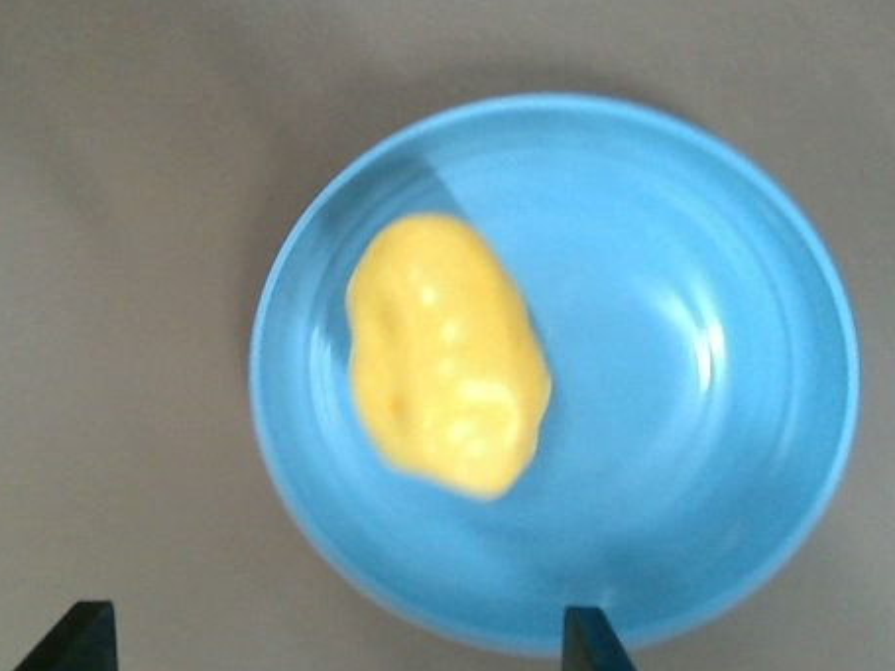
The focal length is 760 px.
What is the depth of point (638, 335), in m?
0.26
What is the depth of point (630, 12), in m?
0.23
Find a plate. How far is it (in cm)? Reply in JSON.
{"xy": [687, 298], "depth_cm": 24.9}
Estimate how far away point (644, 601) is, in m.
0.28
